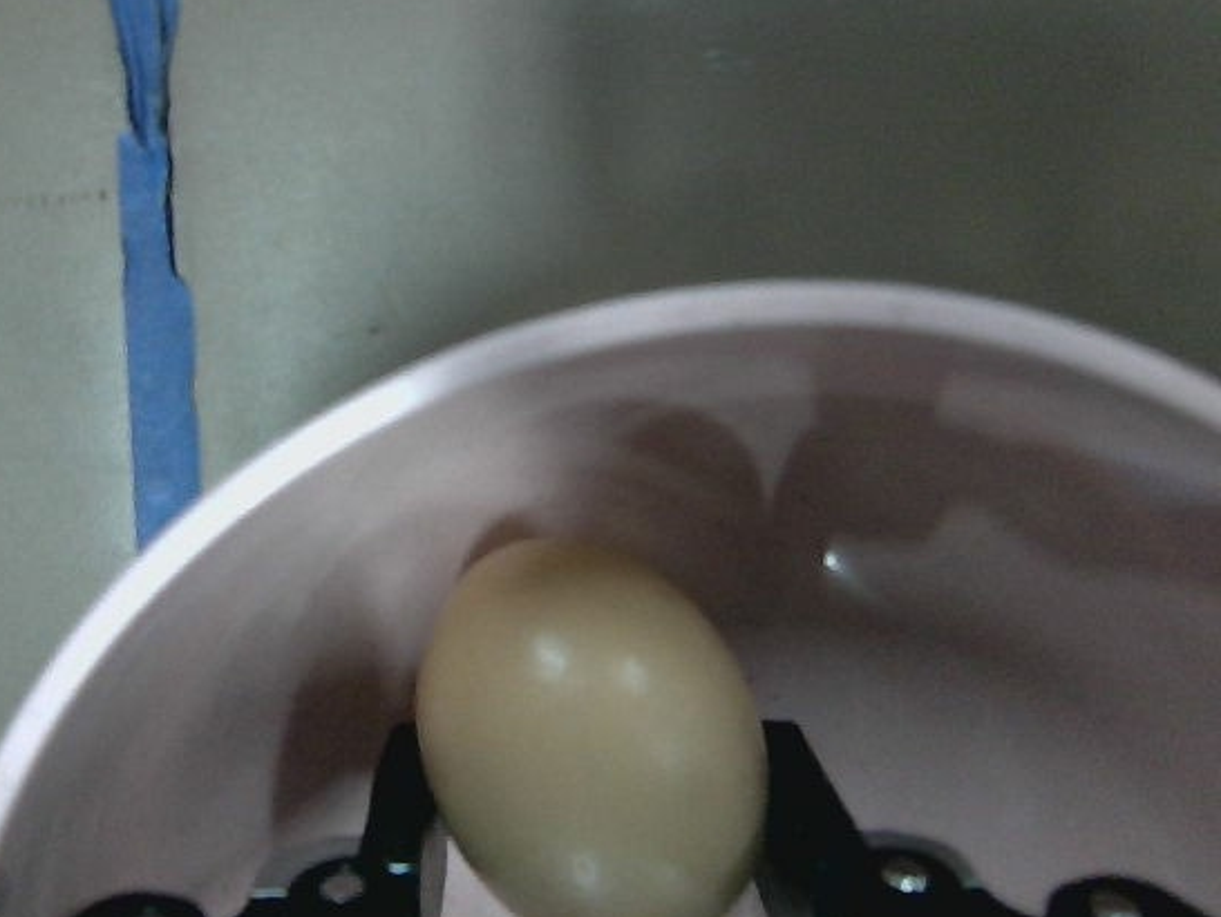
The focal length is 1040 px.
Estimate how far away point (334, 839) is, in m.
0.12
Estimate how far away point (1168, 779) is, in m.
0.13
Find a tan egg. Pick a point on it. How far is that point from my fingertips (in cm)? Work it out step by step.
Where the fingertips would meet: at (591, 787), depth ≈ 16.0 cm
Tan egg: at (587, 719), depth ≈ 12.0 cm
Forward = object depth - fingertip depth = 12.0 - 16.0 = -4.0 cm
Right of the fingertips ≈ -0.4 cm
Down from the fingertips ≈ -2.2 cm
Straight-line distance = sqrt(forward^2 + right^2 + down^2) = sqrt((-4.0)^2 + (-0.4)^2 + (-2.2)^2) = 4.6 cm
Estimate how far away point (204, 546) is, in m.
0.12
